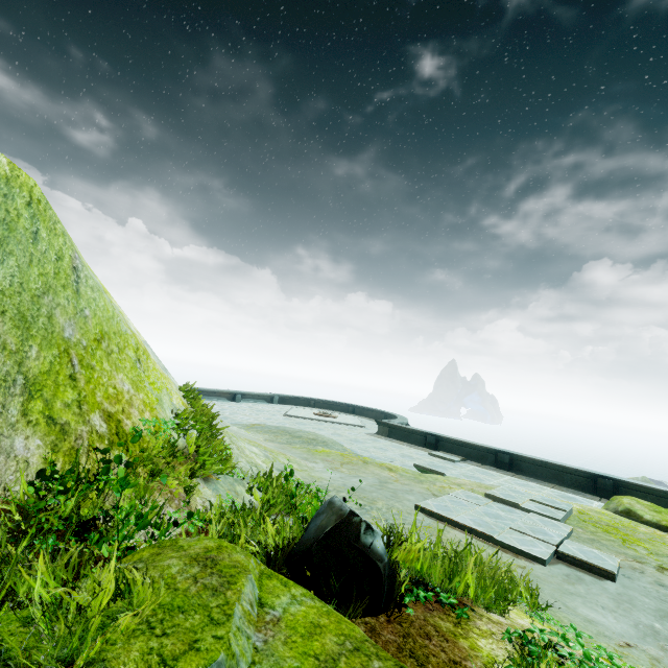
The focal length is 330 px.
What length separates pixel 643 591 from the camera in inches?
203

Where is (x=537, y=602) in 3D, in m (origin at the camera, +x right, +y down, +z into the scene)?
(1.69, 2.24, 2.78)

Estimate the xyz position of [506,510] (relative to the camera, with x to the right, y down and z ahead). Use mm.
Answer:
(3921, 4016, 7582)

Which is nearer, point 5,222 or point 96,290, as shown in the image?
point 5,222

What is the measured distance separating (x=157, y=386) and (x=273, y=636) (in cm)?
451

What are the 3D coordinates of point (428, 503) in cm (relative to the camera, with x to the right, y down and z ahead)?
(203, 365, 719)

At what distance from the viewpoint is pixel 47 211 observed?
4.54 m

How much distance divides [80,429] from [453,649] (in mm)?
3982

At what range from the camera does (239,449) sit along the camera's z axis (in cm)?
720

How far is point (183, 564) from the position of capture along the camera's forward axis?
77.6 inches

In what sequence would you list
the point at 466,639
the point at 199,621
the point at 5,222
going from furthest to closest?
the point at 5,222 > the point at 466,639 > the point at 199,621

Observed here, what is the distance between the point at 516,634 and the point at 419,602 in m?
0.66

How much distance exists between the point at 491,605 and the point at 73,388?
14.9ft

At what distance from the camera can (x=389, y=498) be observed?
7.53 meters

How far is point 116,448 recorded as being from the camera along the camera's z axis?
3963 mm

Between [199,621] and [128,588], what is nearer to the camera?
[128,588]

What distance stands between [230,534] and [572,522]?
26.9ft

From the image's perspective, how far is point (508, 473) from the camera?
15.0 m

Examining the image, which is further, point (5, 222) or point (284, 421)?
point (284, 421)

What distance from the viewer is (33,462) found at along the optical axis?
316 cm

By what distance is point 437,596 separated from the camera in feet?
8.44

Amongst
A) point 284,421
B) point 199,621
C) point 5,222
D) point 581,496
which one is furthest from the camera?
point 284,421

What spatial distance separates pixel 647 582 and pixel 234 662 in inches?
287
